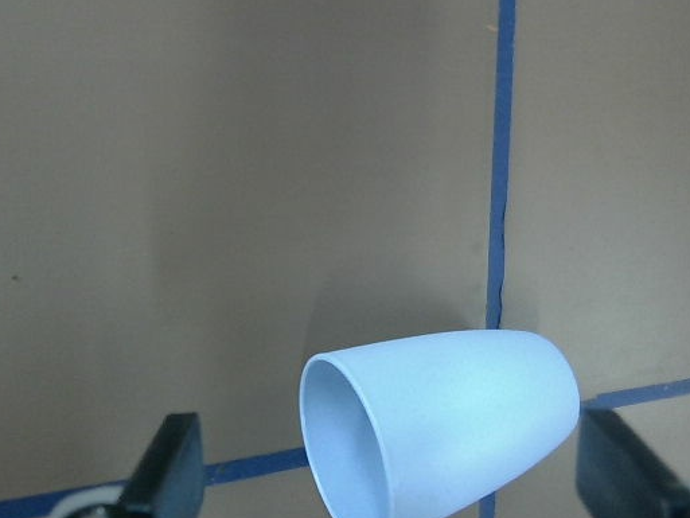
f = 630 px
estimated depth of the spot at (296, 89): 266 millimeters
range delta the spot at (659, 108) minus the spot at (69, 195): 101 millimeters
the spot at (474, 125) distance from lens: 299 millimeters
range the spot at (10, 57) to the spot at (69, 195): 52 millimeters
additional distance the spot at (409, 156) beyond the spot at (78, 170): 49 millimeters
